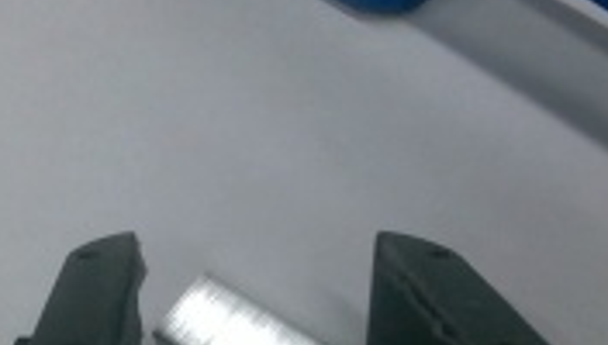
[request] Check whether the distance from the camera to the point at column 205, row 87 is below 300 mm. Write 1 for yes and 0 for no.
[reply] 1
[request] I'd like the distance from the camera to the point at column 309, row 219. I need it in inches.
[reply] Close to 5.0 in.
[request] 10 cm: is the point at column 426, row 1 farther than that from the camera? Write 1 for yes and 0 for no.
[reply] 1
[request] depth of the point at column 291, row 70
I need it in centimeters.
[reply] I'd say 14.8 cm.
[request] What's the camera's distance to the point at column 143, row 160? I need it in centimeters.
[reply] It's 13.2 cm away.
